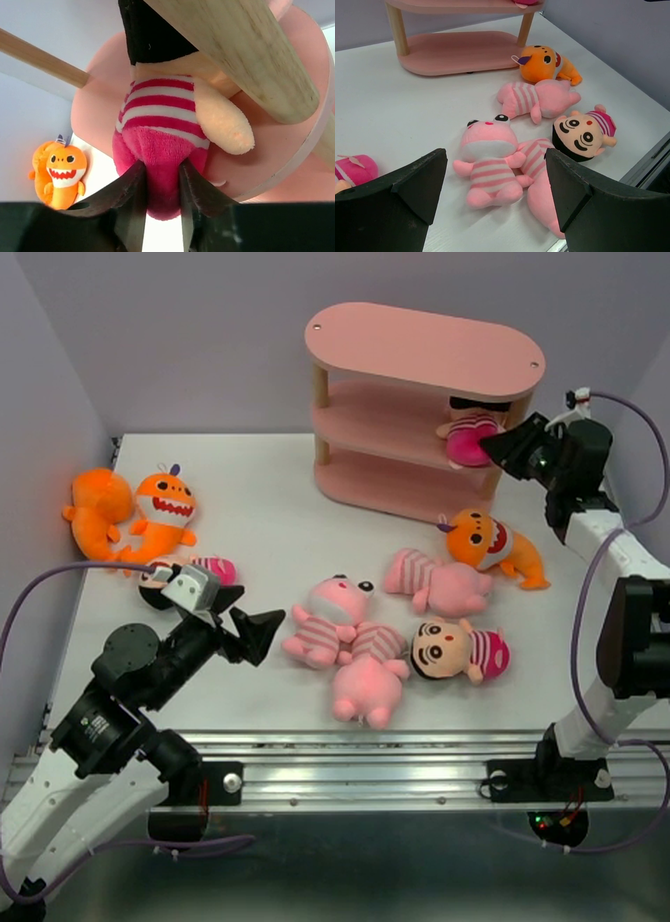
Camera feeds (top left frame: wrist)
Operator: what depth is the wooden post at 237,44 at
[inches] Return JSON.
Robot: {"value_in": 3.4}
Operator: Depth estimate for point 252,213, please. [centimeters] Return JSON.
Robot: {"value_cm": 3.3}
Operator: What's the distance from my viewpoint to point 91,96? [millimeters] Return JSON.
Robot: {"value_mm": 373}
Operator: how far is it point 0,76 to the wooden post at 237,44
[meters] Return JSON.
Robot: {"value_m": 0.894}
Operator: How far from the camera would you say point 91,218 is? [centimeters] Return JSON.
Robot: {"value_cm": 5.0}
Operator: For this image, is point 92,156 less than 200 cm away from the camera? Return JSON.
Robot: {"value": true}
